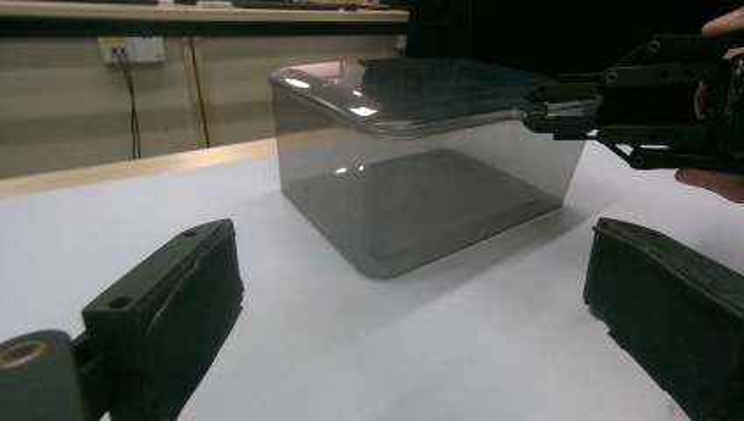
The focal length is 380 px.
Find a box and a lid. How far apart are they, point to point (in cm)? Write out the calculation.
Box: pixel (416, 169), depth ≈ 21.4 cm
Lid: pixel (409, 99), depth ≈ 24.6 cm
Gap across the image ≈ 4.9 cm
Depth gap = 24.6 − 21.4 = 3.2 cm
Straight-line distance = √(gap across the image² + depth gap²) = √(4.9² + 3.2²) = 5.9 cm
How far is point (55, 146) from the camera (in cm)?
117.4
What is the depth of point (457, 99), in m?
0.253
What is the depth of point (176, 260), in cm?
7.0
